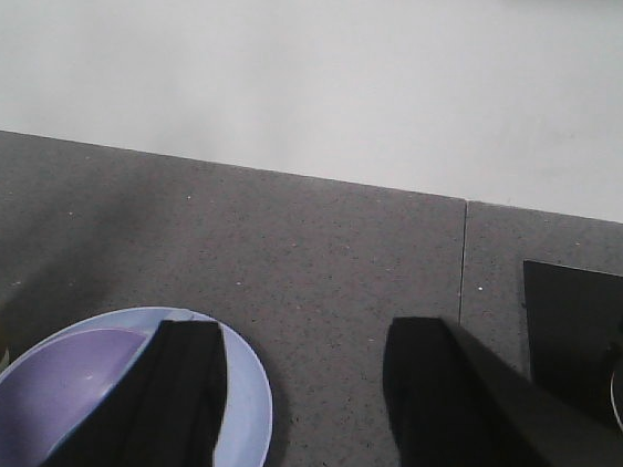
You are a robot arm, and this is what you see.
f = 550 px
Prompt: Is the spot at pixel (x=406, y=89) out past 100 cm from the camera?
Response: no

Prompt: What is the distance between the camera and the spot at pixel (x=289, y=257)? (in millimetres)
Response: Estimated at 600 mm.

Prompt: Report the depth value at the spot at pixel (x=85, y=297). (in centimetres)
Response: Estimated at 55.3 cm.

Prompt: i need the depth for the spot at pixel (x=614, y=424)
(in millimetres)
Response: I'd say 439 mm.

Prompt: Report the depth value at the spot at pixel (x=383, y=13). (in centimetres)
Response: 58.0 cm from the camera.

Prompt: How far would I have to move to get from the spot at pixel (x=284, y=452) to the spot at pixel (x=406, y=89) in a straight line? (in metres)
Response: roughly 0.406 m

